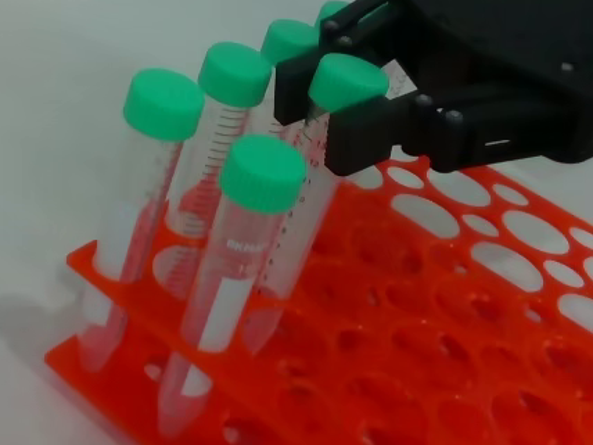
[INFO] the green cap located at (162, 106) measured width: 1.9 cm
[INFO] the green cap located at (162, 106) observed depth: 21.5 cm
